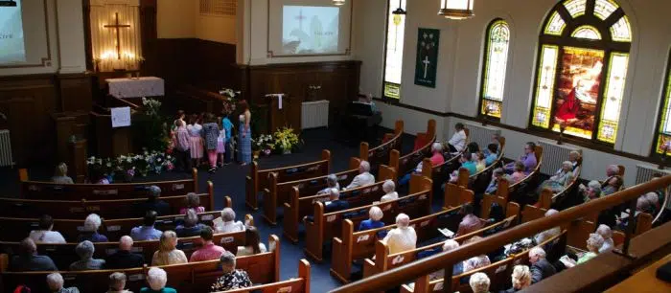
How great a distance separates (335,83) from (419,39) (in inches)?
101

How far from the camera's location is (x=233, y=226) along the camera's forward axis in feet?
22.2

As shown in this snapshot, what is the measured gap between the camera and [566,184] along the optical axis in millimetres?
9305

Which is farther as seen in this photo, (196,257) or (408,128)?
(408,128)

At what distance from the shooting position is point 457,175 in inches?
380

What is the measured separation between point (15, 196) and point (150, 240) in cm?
469

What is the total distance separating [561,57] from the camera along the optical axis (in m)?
11.8

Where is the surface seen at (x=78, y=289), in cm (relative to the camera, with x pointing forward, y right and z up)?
(534, -227, -127)

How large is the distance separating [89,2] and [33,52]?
12.1 feet

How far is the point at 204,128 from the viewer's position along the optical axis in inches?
437

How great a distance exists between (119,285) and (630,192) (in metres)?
4.04

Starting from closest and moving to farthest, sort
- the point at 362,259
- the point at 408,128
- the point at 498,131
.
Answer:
the point at 362,259, the point at 498,131, the point at 408,128

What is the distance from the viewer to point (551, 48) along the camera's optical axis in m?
11.9

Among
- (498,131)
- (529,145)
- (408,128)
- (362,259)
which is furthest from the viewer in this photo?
(408,128)

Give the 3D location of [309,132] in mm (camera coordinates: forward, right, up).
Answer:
(14898, -650, 343)

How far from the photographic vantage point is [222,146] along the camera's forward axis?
11.5 meters

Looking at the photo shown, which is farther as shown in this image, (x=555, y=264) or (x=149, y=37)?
(x=149, y=37)

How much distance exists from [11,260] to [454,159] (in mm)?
6956

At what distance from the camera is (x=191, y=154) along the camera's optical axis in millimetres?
11234

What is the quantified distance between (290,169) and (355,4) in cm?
725

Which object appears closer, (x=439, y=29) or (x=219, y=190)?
(x=219, y=190)

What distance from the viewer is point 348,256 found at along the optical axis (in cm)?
697

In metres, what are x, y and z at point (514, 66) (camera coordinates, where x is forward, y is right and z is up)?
(12.49, 3.69, 1.65)
